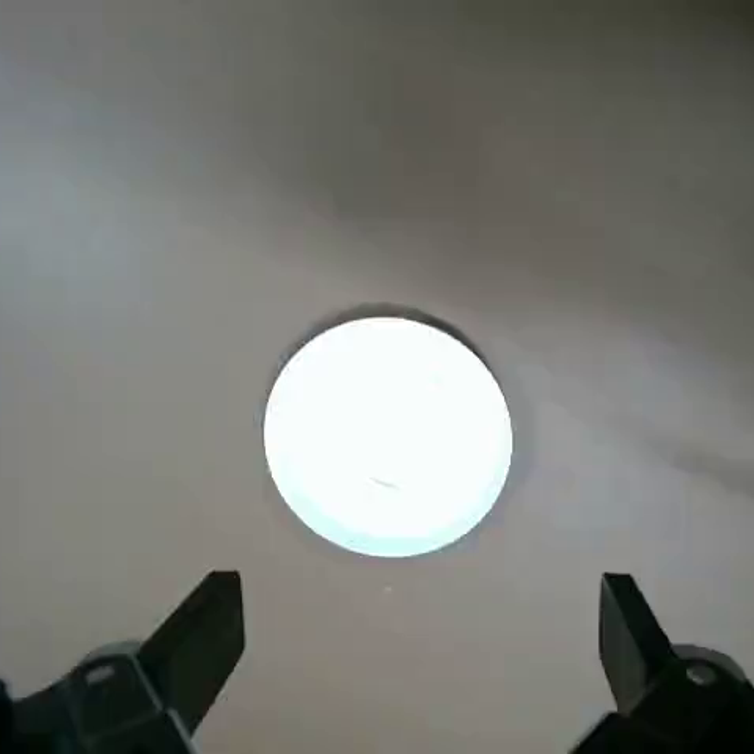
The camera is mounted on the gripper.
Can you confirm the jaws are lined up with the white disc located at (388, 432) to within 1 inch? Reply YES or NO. NO
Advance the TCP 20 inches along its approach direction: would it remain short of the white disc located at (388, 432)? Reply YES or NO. NO
